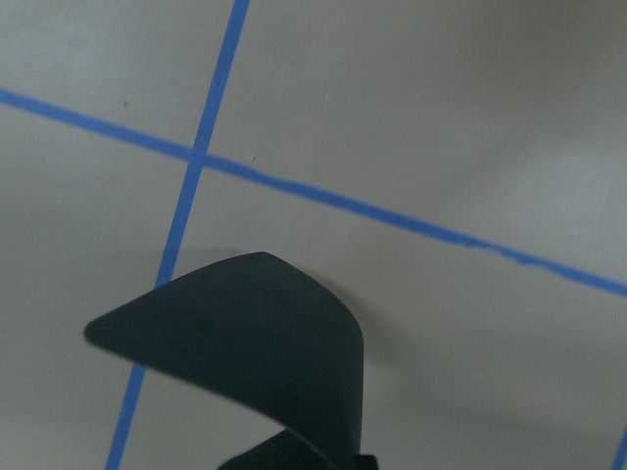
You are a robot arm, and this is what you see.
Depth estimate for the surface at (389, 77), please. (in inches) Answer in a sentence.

The distance from the camera to the surface at (389, 77) is 13.0 inches.

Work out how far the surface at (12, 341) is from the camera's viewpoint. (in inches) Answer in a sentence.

From where the picture was taken, the surface at (12, 341) is about 13.0 inches away.

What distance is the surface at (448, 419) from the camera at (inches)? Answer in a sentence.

Along the camera's viewing axis, the surface at (448, 419) is 14.3 inches out.

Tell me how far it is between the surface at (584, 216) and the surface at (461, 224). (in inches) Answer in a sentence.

Going straight from the surface at (584, 216) to the surface at (461, 224) covers 3.8 inches.

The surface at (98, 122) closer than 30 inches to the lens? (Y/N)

Y.

